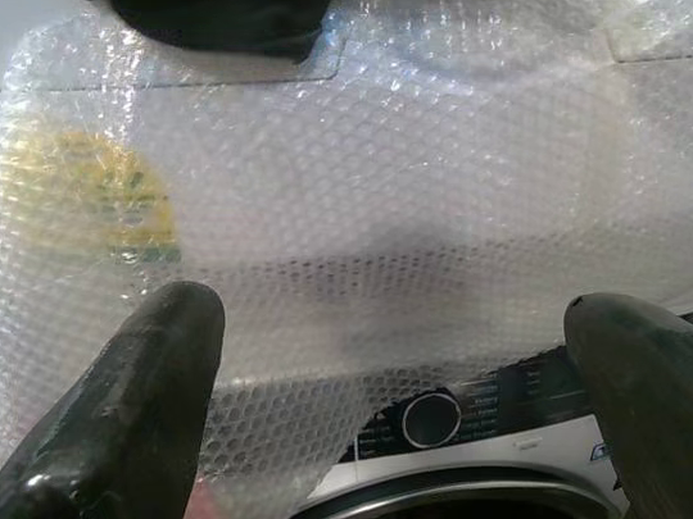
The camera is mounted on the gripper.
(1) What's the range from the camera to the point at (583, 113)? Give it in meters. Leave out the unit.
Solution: 0.253
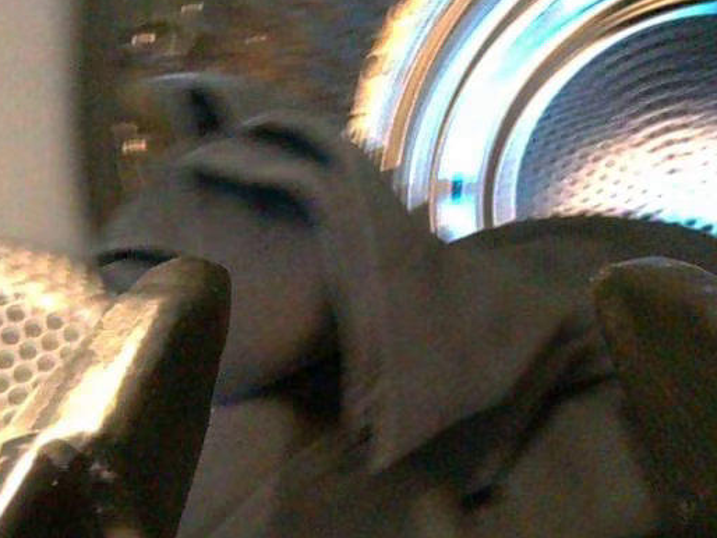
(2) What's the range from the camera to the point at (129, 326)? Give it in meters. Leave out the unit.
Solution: 0.065
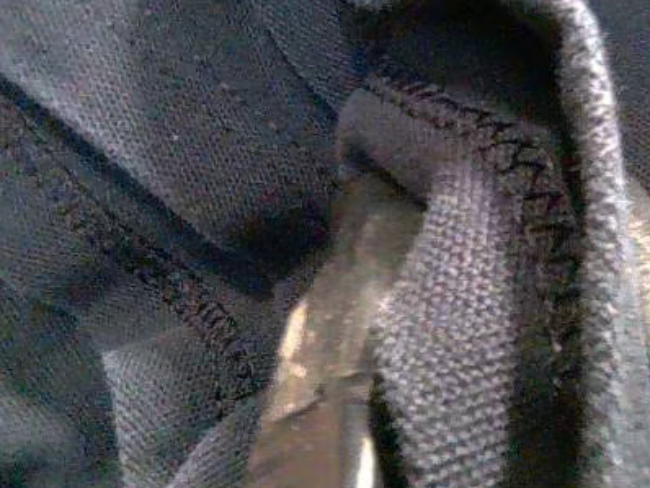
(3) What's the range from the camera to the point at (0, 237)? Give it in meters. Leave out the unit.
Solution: 0.096
